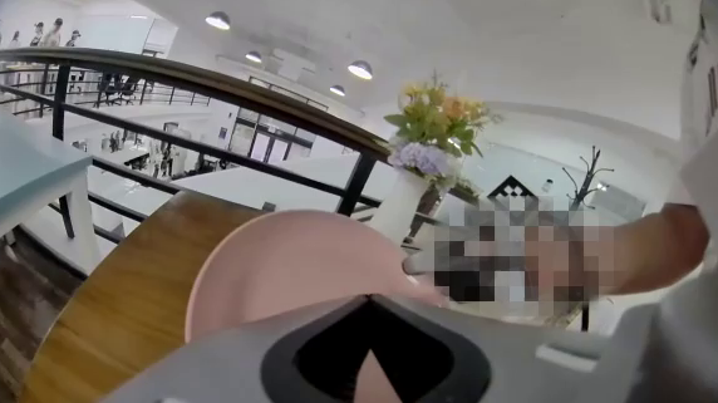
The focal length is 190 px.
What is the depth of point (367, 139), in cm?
59.9
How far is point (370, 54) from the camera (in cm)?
383.7
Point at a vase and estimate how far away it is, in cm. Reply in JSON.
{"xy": [392, 219], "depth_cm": 40.4}
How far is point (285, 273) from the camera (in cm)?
15.2
